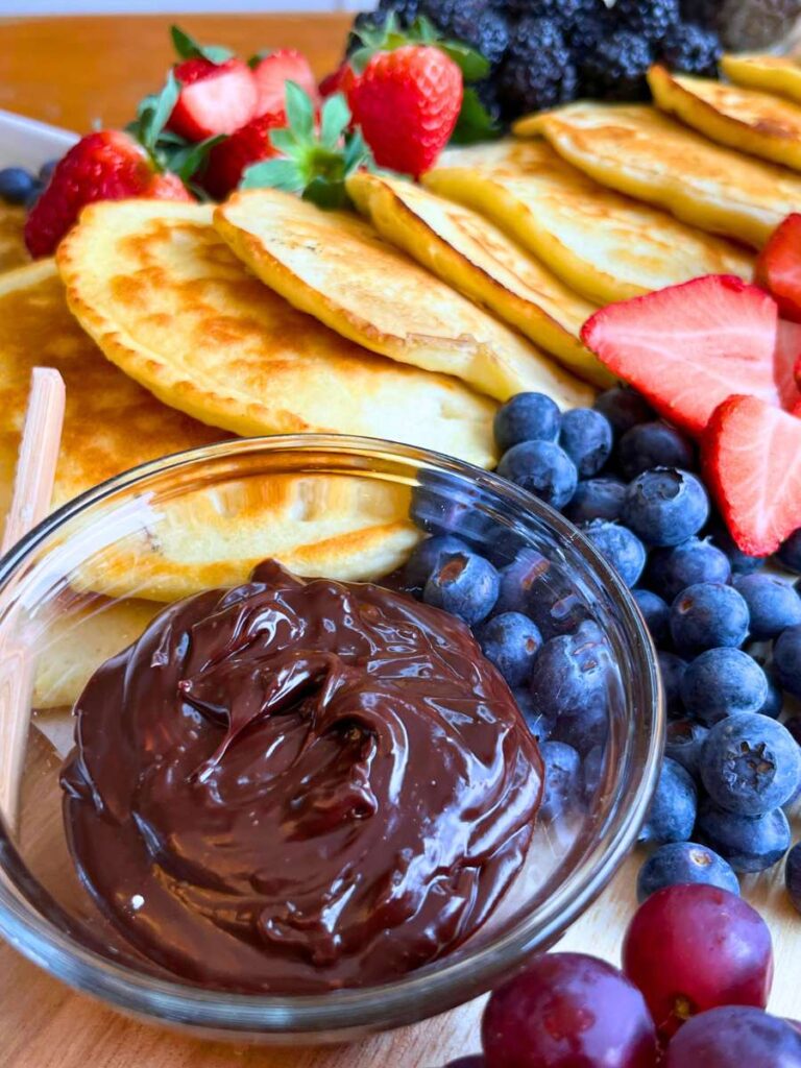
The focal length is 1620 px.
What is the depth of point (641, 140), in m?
0.374
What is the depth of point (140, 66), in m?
0.482
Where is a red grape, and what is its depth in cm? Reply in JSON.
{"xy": [698, 952], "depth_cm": 23.4}
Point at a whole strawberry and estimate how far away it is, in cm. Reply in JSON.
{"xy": [95, 181], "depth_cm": 36.6}
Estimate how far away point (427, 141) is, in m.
0.374
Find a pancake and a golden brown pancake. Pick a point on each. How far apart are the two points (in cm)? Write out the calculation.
Pancake: at (243, 338), depth ≈ 31.8 cm
Golden brown pancake: at (382, 295), depth ≈ 32.0 cm
Gap across the image ≈ 2.8 cm
Depth gap = 32.0 - 31.8 = 0.2 cm
Straight-line distance = √(gap across the image² + depth gap²) = √(2.8² + 0.2²) = 2.8 cm
